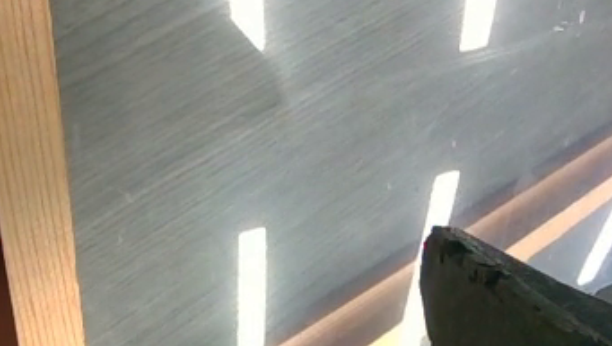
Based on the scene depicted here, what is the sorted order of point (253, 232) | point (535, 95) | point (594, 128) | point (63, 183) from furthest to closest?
point (594, 128) → point (535, 95) → point (253, 232) → point (63, 183)

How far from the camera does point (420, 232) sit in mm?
288

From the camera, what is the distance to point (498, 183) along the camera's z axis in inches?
12.55

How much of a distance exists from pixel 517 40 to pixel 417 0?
0.068 metres

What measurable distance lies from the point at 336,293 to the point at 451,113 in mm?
72

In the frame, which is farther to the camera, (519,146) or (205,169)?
(519,146)

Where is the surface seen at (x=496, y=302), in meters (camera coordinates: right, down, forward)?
(0.026, 0.018, 0.115)

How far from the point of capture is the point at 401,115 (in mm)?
246

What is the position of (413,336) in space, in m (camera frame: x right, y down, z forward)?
(0.041, 0.064, 0.318)

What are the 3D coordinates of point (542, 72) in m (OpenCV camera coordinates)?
(0.088, -0.039, 0.306)

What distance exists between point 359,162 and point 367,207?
0.020 meters

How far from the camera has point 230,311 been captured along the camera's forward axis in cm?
22.3

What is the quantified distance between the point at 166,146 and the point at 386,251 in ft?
0.388

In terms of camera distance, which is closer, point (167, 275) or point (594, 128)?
point (167, 275)

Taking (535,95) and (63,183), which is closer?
(63,183)

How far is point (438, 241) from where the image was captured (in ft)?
0.467

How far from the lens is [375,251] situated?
0.884ft

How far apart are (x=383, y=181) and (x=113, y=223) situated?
0.345 ft

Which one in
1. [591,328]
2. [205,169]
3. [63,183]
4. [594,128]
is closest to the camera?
[591,328]

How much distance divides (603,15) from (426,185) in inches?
4.49

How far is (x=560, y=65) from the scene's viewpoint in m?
0.315

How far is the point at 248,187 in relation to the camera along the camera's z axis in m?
0.207

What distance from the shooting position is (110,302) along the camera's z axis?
0.608 feet
